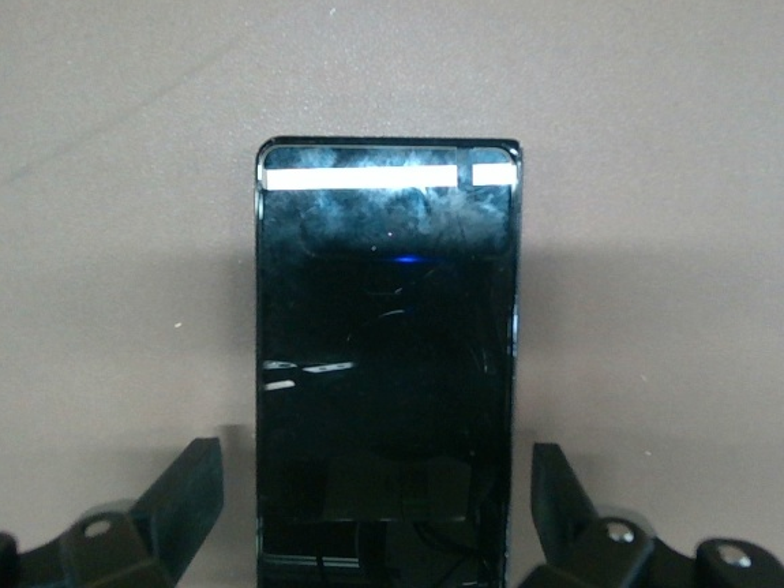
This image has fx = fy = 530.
Up or down in image to aim the fingers at the phone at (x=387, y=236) - up
gripper lateral delta to the phone - 3 mm right
